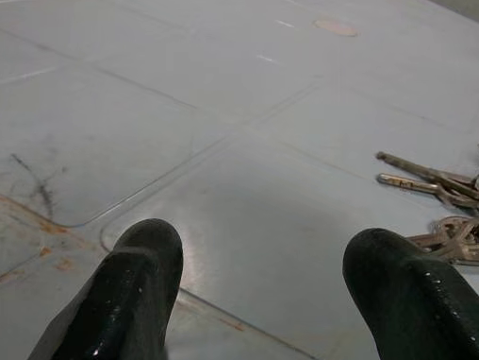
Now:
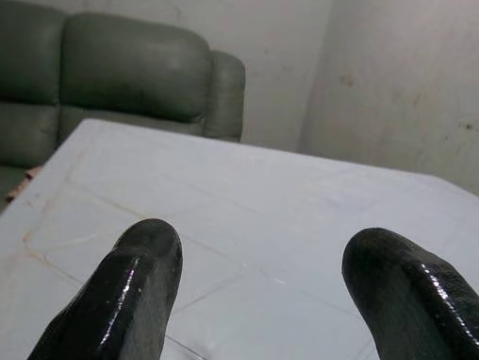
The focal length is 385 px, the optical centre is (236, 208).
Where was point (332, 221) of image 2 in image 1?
[282, 8]
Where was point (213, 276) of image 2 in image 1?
[148, 35]
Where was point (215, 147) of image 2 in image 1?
out of view
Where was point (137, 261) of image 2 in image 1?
on the gripper
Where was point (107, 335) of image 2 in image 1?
on the gripper
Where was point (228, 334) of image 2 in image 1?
[162, 73]
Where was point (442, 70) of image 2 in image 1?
out of view
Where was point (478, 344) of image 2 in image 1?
on the gripper
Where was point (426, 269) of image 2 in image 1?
on the gripper
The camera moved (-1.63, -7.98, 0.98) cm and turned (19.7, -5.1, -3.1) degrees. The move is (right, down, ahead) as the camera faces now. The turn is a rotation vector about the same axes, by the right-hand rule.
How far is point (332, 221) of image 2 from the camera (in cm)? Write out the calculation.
Match in image 1: (282, 8)
Lens distortion: small
With the camera's turn undone = (282, 8) rotated by (-19.7, 5.1, 3.1) degrees = (317, 157)
Parallax in y = 157 - 221 = -64 px
Pixels from centre = 157 - 208 = -51 px
Depth = (focal length * move down - pixels from centre * move ahead) / parallax = (385 * (-7.98) - (-51) * 0.98) / (-64) = (-3072.3 - (-49.98)) / (-64) = -3022.32 / (-64) = 47.2 cm
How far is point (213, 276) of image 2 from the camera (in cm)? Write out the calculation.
Match in image 1: (148, 35)
Lens distortion: small
With the camera's turn undone = (148, 35) rotated by (-19.7, 5.1, 3.1) degrees = (195, 176)
Parallax in y = 176 - 276 = -100 px
Pixels from centre = 176 - 208 = -32 px
Depth = (focal length * move down - pixels from centre * move ahead) / parallax = (385 * (-7.98) - (-32) * 0.98) / (-100) = (-3072.3 - (-31.36)) / (-100) = -3040.94 / (-100) = 30.4 cm
